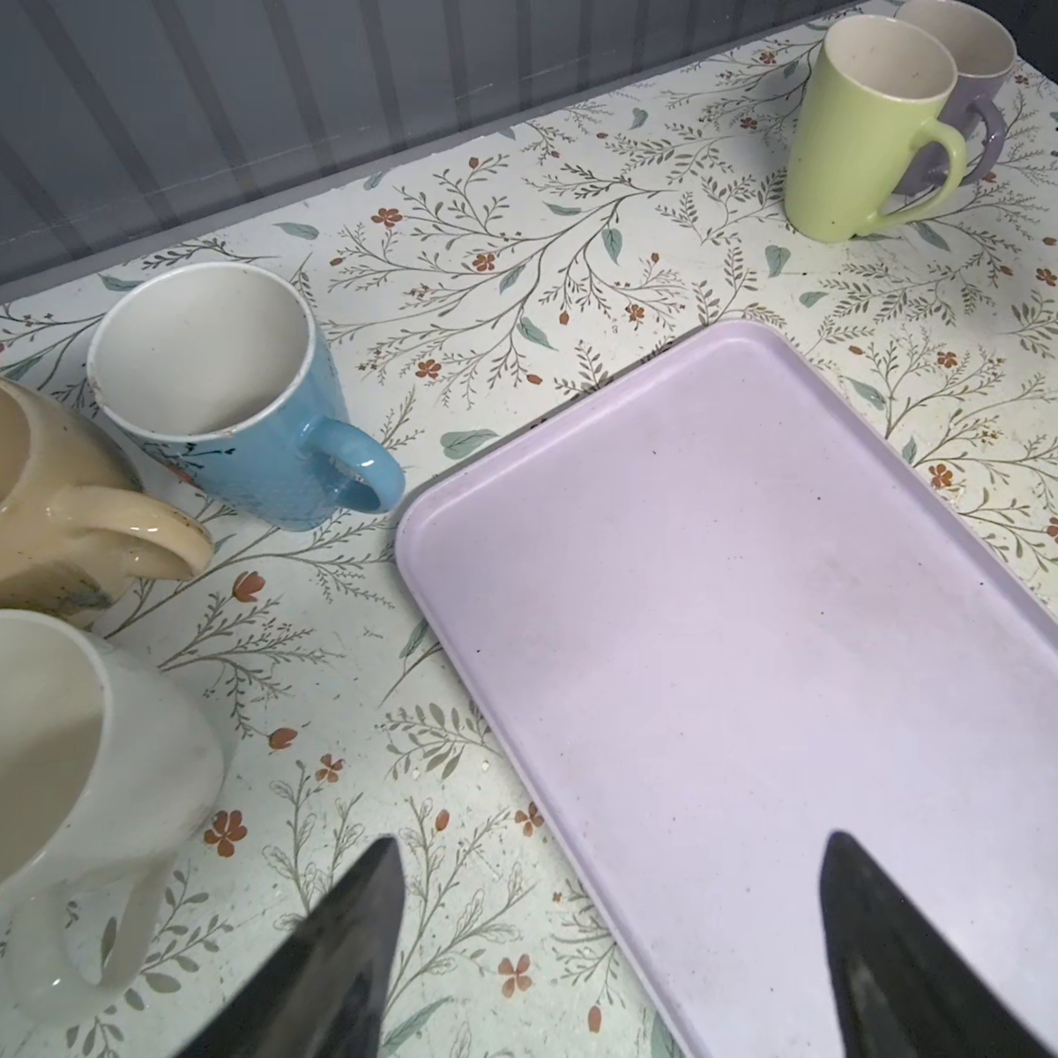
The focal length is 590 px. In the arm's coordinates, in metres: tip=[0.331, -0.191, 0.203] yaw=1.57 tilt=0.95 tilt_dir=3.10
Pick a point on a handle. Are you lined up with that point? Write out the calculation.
Handle: pixel (337, 438)
Going straight down, the gripper lands at: (580, 865)
Gap right in the image ≈ -0.100 m
Gap up in the image ≈ 0.141 m
Image right, in the arm's axes = (cos(yaw), sin(yaw)) = (cos(1.57), sin(1.57)) = (0.001, 1.000)
Image up, in the arm's axes = (-sin(yaw), cos(yaw)) = (-1.000, 0.001)
Move = gap right × image right + gap up × image up = -0.100 × (0.001, 1.000) + 0.141 × (-1.000, 0.001) = (-0.141, -0.100) m
New position = tip + move = (0.331, -0.191) + (-0.141, -0.100) = (0.190, -0.291) m
Length of the move = √((-0.141)² + (-0.100)²) = 0.173 m
Lined up (within 0.02 m)? 0.173 ≥ 0.02, so no
